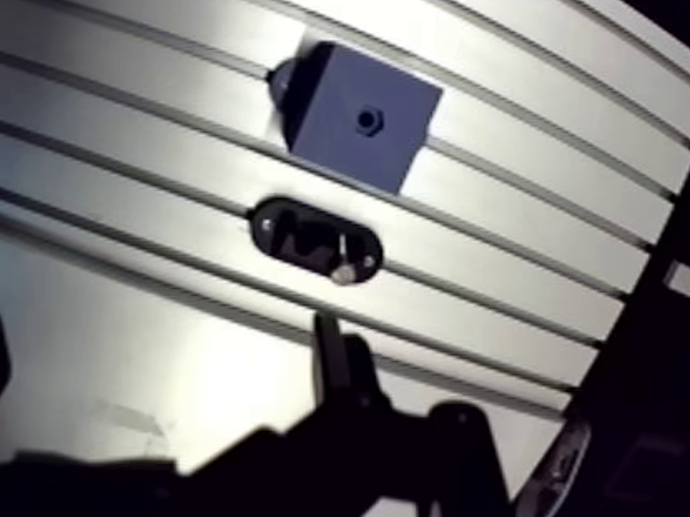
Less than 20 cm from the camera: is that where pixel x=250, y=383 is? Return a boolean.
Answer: false
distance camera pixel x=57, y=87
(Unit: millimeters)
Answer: 410 mm
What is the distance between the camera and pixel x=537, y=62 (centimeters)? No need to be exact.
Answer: 46 cm
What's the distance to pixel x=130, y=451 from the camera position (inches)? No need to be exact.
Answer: 20 in
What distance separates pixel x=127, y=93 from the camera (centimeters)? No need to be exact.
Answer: 43 cm
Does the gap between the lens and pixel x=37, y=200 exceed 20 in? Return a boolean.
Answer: false
